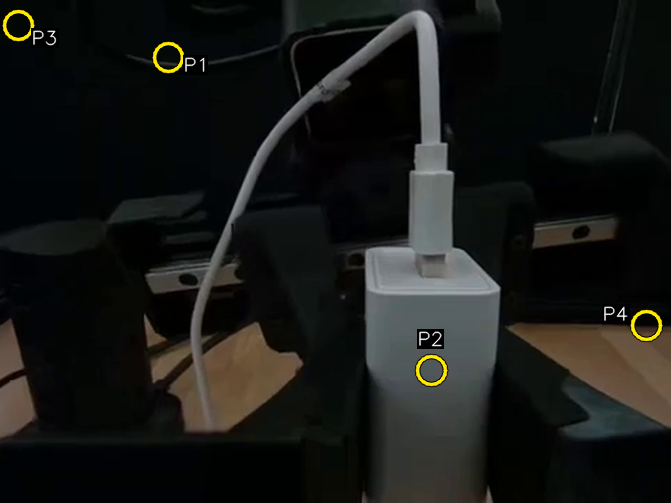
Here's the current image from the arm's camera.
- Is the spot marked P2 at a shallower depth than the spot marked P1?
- Yep
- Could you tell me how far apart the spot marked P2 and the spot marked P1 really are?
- I'd say 106.4 centimeters.
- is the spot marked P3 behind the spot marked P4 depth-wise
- Yep
